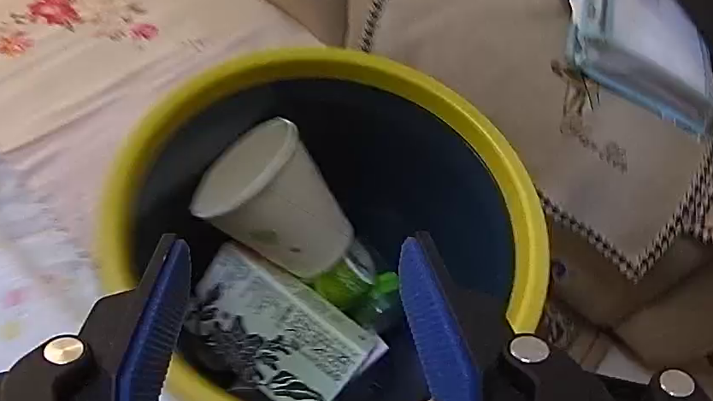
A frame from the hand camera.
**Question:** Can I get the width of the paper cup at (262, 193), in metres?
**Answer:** 0.066 metres

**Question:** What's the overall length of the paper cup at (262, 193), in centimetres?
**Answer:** 10.2 centimetres

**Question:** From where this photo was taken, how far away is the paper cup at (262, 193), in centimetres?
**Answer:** 29.5 centimetres

